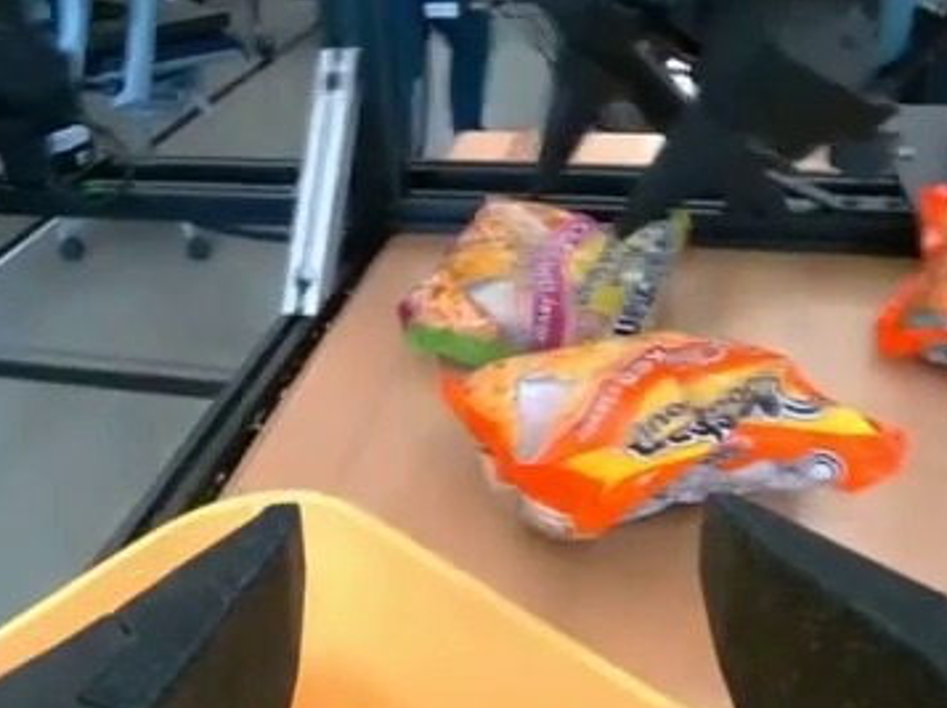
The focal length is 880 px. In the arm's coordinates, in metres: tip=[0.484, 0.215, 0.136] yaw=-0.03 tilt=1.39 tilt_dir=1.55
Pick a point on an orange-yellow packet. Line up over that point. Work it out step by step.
Orange-yellow packet: at (675, 425)
Spot straight below the gripper: below the picture
Gap right in the picture: about 0.067 m
Gap up in the picture: about 0.152 m
Picture right, in the arm's axes = (cos(yaw), sin(yaw)) = (cos(-0.03), sin(-0.03)) = (1.000, -0.030)
Picture up, in the arm's axes = (-sin(yaw), cos(yaw)) = (0.030, 1.000)
Move = gap right * picture right + gap up * picture up = 0.067 * (1.000, -0.030) + 0.152 * (0.030, 1.000) = (0.072, 0.150) m
New position = tip + move = (0.484, 0.215) + (0.072, 0.150) = (0.556, 0.365) m
Length of the move = sqrt(0.072^2 + 0.150^2) = 0.166 m
Lined up before the move (within 0.02 m)? 0.166 >= 0.02, so no
